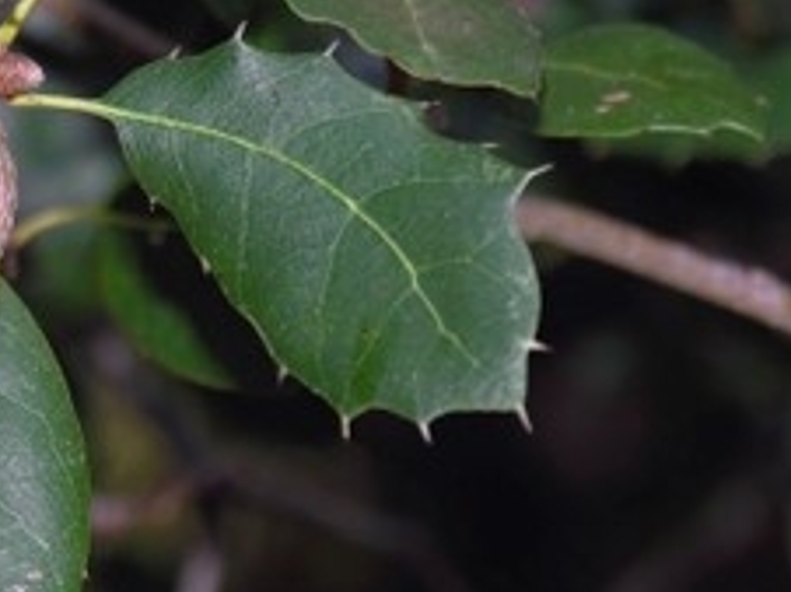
Please tell me how long the spiny-edged leaf at (341,229) is.
3.4 cm
What's the actual width across the spiny-edged leaf at (341,229)?
1.8 cm
